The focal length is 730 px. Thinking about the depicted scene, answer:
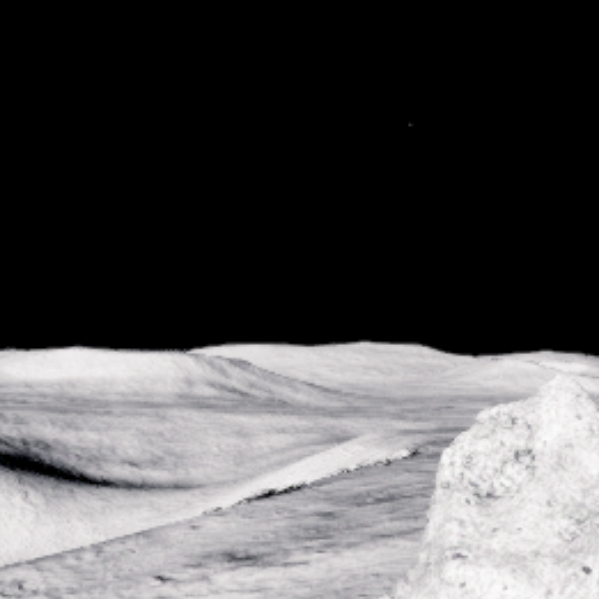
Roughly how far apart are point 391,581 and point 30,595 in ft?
68.5

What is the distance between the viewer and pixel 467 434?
67.0ft

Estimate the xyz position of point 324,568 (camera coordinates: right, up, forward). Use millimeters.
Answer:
(1452, -11217, 31107)

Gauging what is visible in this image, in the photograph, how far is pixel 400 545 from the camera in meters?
31.5

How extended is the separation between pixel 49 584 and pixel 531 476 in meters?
29.6

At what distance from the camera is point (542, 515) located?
1728 centimetres

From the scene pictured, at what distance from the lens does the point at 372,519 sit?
38.0m

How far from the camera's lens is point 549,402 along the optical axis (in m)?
20.0

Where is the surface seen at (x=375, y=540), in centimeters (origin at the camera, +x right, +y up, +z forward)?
(380, -1105, 3351)

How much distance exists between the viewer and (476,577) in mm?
15859

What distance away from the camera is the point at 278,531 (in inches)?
1589

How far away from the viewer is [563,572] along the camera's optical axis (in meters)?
15.5

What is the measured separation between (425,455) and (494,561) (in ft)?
175

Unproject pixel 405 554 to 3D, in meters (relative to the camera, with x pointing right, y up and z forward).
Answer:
(4.57, -10.43, 29.69)

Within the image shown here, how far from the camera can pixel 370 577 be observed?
2768cm
